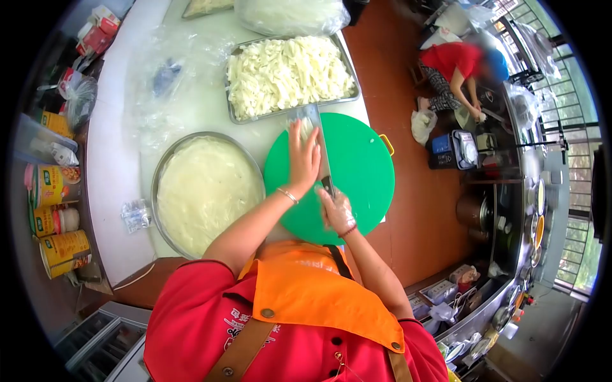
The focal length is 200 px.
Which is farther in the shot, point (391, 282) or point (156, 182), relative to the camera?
point (156, 182)

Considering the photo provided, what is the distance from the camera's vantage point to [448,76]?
0.944 meters

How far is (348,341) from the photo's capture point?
18.3 cm

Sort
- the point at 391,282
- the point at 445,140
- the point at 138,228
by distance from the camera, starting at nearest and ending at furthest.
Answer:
the point at 391,282 → the point at 138,228 → the point at 445,140

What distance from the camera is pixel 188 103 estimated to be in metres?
0.517

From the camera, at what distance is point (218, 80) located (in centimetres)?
55.1

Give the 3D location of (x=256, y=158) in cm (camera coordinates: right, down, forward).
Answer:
(-15.4, -10.4, 56.9)

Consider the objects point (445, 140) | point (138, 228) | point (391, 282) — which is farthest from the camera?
point (445, 140)

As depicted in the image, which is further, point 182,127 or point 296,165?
point 182,127

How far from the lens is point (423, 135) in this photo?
137.1 centimetres

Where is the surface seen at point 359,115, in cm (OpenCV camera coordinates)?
(17.7, -27.1, 62.4)

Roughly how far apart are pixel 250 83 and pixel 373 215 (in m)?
0.567

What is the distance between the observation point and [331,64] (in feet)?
1.844

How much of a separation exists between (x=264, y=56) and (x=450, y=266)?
1.968 meters

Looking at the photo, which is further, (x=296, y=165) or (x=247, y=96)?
(x=247, y=96)

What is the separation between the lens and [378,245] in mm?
1573

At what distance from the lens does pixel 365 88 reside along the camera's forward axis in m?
1.487

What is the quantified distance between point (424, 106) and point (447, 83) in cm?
36.0

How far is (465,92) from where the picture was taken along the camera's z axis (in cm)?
111.7

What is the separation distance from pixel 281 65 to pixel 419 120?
4.259 feet

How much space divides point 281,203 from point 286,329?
11.75 inches

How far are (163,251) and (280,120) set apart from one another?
64.3cm

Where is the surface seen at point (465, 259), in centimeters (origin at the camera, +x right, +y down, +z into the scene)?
(143.2, 60.4, 128.1)
